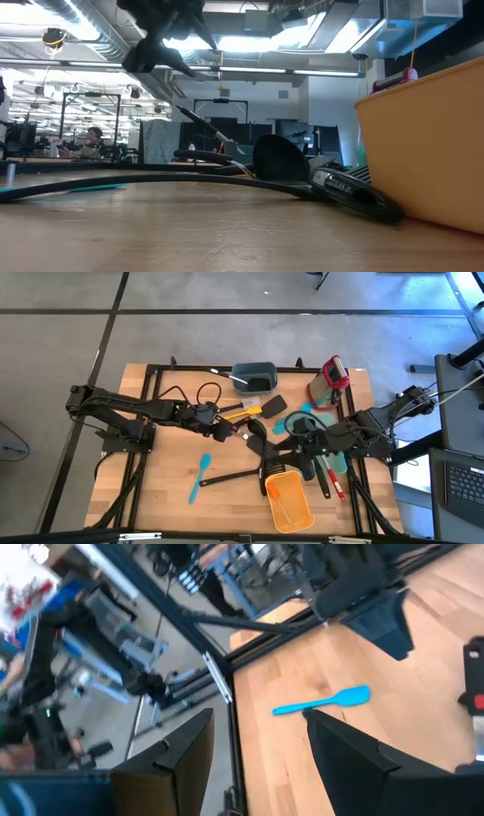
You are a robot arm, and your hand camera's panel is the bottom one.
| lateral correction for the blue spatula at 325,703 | right |
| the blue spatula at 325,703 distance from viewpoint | 50.6 cm |
